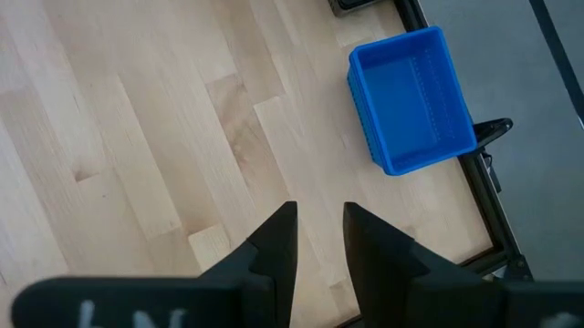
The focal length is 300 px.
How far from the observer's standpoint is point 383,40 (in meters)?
0.34

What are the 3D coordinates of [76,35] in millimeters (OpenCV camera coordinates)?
(-264, -160, 359)

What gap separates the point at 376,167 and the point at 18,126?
447mm

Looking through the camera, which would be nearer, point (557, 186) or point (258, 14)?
point (258, 14)

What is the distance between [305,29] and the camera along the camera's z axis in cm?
39.7

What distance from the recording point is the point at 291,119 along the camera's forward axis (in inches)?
15.39

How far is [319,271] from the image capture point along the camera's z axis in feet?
1.27

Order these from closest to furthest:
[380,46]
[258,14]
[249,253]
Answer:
[249,253] < [380,46] < [258,14]

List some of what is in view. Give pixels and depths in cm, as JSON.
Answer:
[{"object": "blue basket", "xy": [411, 100], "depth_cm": 39.6}]

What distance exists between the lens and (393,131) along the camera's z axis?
39.5cm

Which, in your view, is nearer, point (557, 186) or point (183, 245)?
point (183, 245)

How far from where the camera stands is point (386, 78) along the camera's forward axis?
0.40 meters

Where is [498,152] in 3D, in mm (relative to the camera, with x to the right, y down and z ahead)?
(789, -46, 1110)

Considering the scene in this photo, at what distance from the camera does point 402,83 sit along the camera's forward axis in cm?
39.6

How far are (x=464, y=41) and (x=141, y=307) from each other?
4.484ft

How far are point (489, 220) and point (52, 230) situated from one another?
56.5 centimetres

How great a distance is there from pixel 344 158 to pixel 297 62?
0.471 ft

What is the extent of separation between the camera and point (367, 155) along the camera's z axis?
0.40 meters
